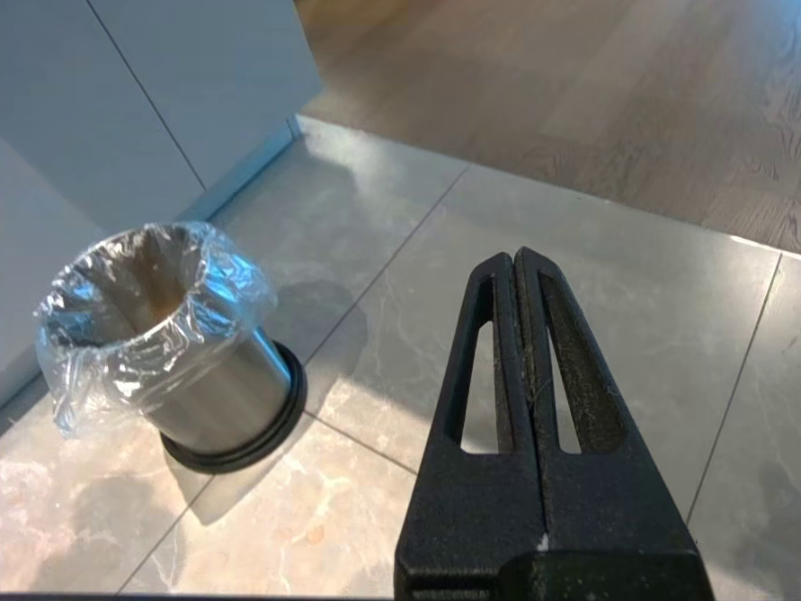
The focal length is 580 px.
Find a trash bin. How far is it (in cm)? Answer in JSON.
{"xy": [155, 348], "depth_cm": 60.7}
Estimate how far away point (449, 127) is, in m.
1.22
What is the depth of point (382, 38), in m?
1.48
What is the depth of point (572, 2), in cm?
147.4
